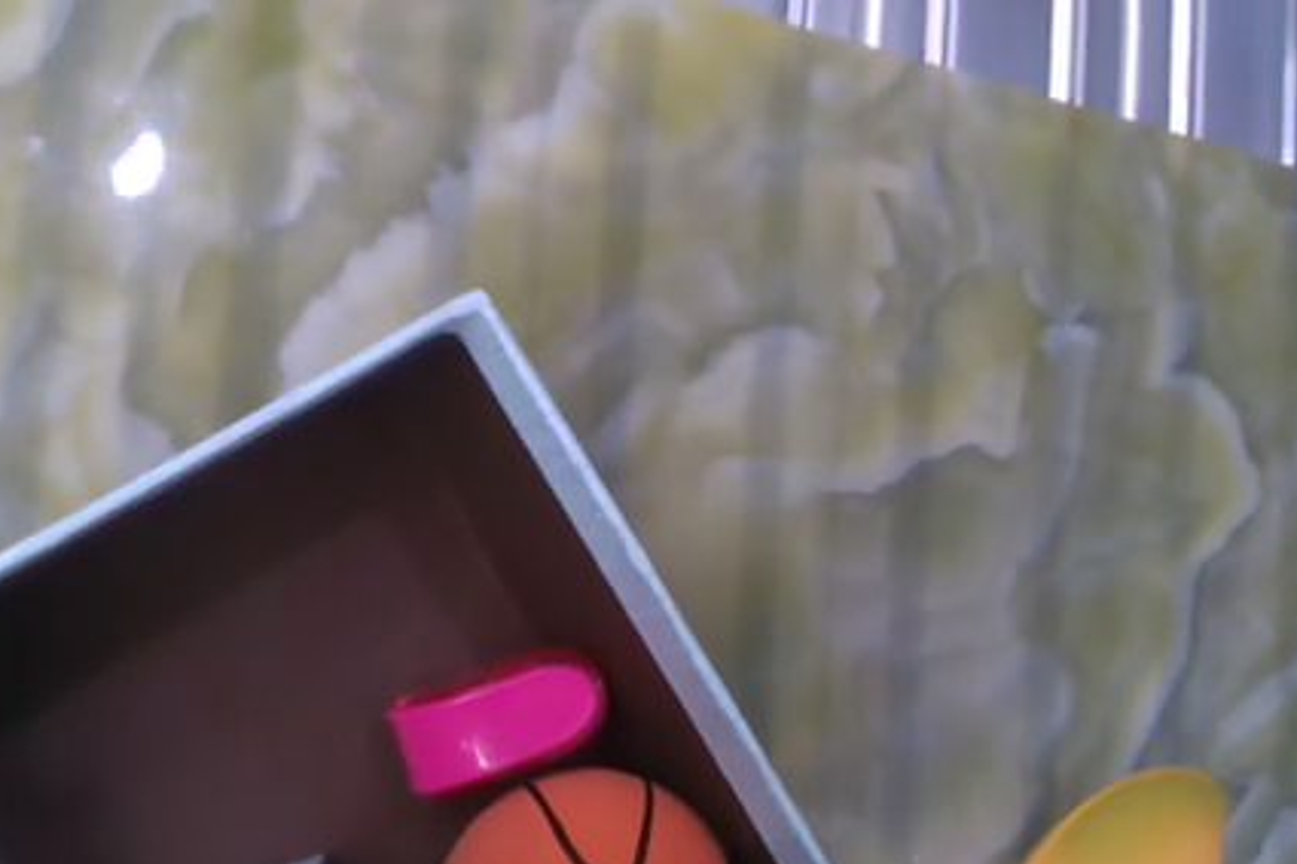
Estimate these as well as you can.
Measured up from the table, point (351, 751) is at 0 inches.
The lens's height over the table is 11 inches.
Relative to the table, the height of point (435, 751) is 1 inch.
